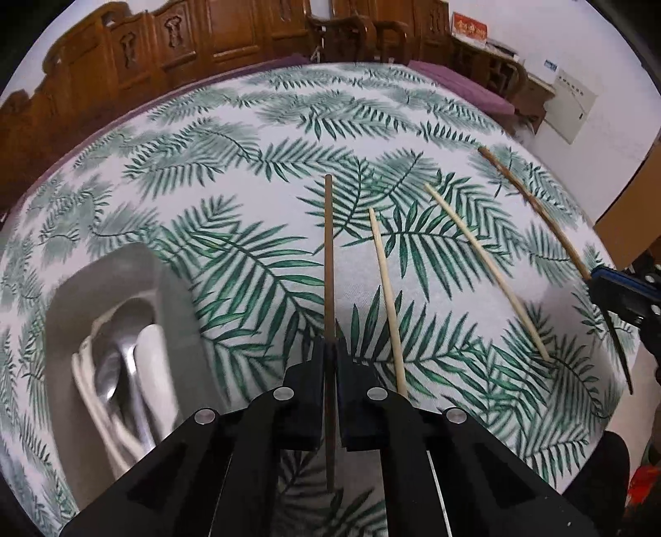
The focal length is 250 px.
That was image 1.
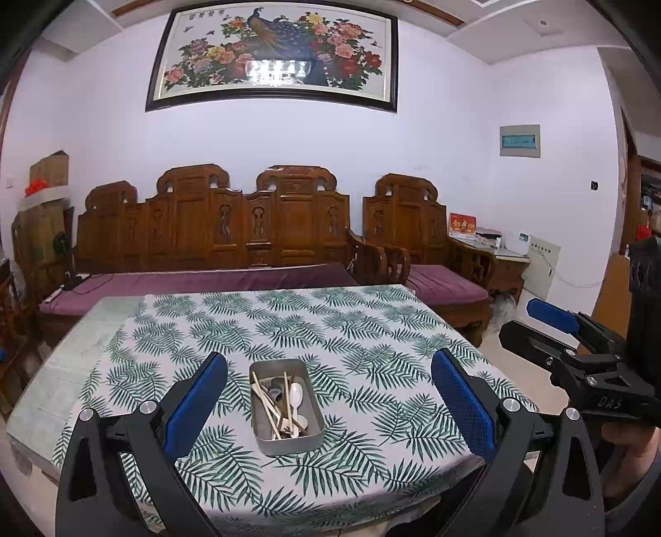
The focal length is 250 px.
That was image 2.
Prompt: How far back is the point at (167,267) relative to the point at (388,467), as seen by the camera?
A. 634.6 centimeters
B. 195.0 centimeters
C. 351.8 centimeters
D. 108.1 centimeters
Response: D

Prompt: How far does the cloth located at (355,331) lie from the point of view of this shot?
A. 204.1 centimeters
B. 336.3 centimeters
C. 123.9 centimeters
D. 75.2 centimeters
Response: D

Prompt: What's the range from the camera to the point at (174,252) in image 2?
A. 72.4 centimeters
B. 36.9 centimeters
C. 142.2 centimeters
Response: C

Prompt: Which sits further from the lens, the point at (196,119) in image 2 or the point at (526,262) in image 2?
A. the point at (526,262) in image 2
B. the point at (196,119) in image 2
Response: A

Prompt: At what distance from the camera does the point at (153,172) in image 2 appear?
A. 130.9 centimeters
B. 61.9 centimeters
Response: A

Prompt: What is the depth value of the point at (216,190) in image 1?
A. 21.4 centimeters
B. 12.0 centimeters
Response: A

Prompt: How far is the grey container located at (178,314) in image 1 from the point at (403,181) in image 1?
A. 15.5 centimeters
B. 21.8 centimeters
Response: B

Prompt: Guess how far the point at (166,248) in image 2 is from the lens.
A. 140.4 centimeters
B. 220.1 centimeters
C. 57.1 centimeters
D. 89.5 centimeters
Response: A

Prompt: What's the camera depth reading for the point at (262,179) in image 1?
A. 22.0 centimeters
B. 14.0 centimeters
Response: A

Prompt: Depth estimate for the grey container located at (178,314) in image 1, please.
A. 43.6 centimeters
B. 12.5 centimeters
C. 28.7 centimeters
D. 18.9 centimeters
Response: B

